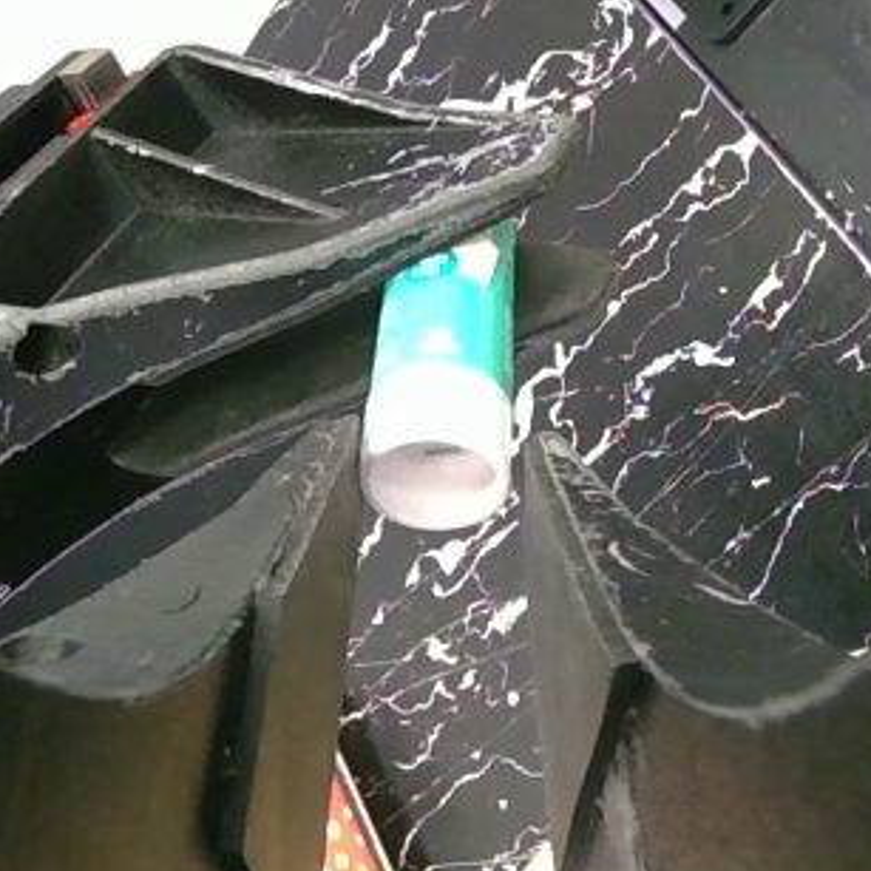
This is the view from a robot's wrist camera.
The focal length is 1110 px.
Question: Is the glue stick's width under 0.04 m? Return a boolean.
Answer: true

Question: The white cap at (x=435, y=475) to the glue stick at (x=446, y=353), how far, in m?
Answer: 0.016 m

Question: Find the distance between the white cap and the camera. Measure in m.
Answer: 0.139 m

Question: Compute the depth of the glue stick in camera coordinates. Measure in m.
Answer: 0.143 m

